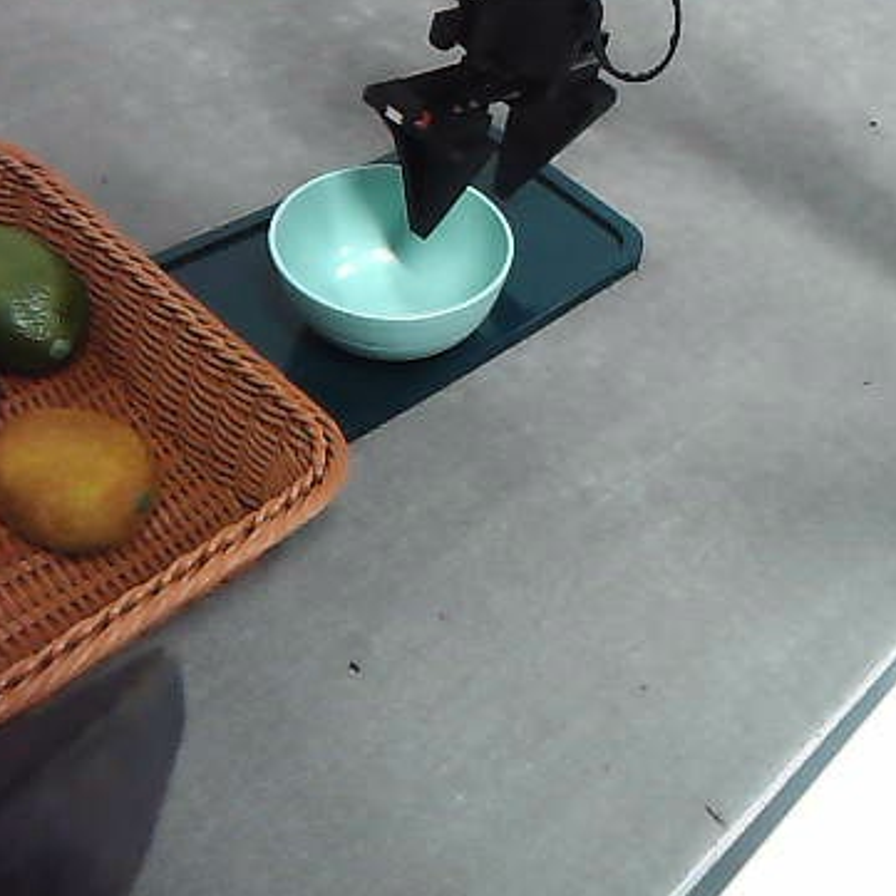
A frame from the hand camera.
If a tool sits on the left side of the orange-brown fruit in the camera's view and pushes it sideways, will the orange-brown fruit move away from the gripper?
no

If you stood behind the camera looking the way it points, which hand would be on the side of the orange-brown fruit: left or right?
left

